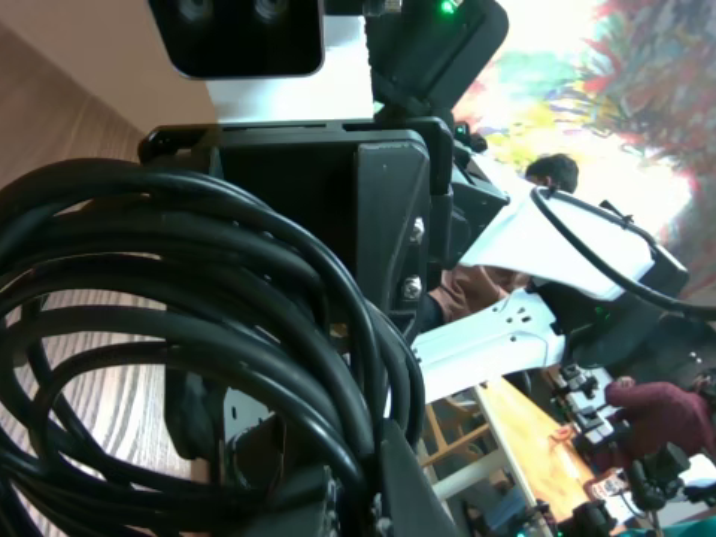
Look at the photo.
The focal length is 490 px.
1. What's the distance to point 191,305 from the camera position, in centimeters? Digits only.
7.4
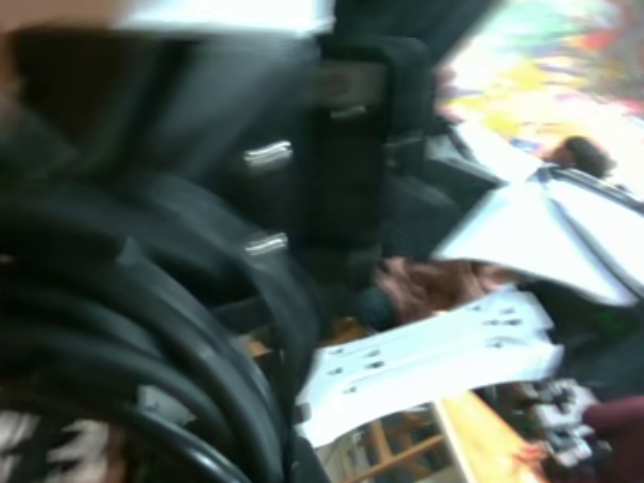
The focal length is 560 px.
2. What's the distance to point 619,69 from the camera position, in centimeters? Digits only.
327.1
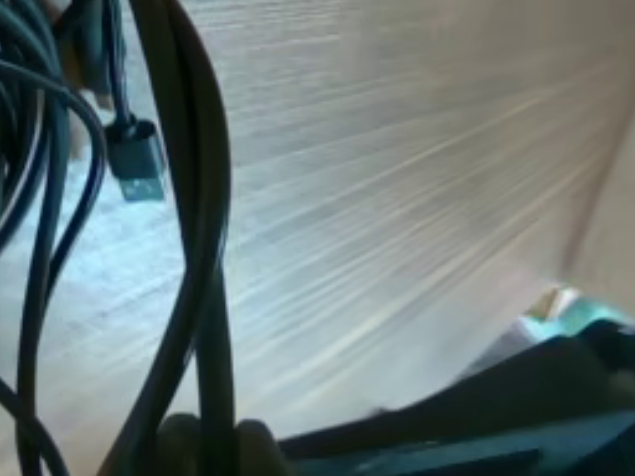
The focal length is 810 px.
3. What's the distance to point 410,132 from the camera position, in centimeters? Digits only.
38.9
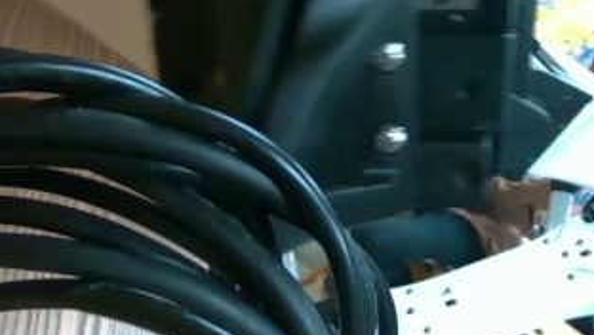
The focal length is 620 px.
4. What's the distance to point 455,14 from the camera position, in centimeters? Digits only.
16.2
